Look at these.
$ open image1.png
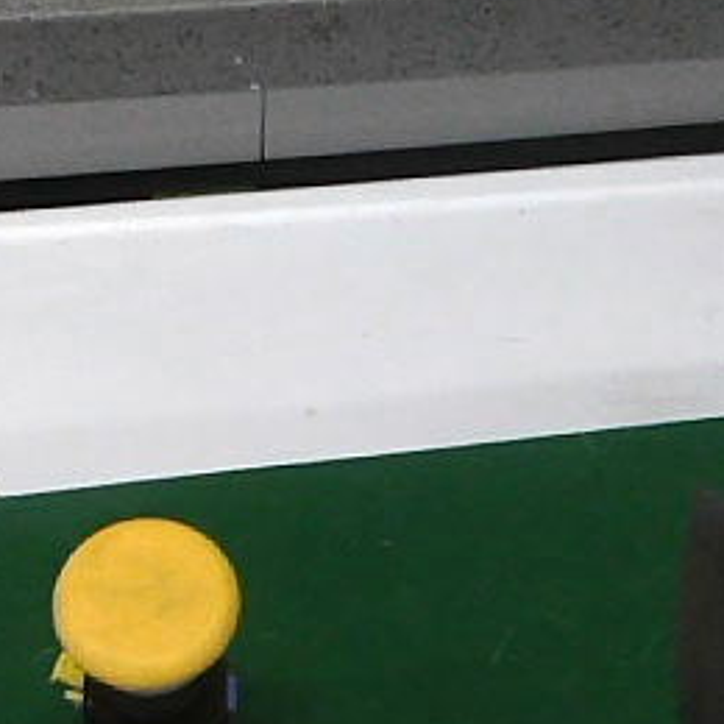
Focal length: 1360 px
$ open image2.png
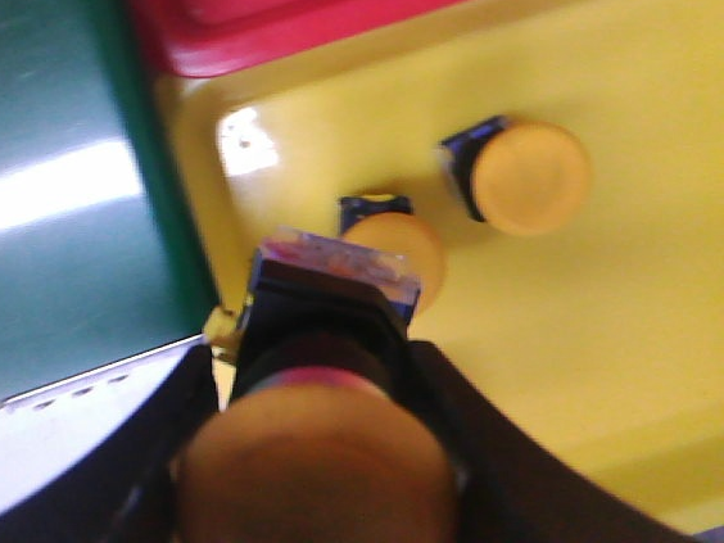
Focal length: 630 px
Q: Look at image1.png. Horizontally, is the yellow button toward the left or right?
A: left
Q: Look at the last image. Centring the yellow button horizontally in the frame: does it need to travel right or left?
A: left
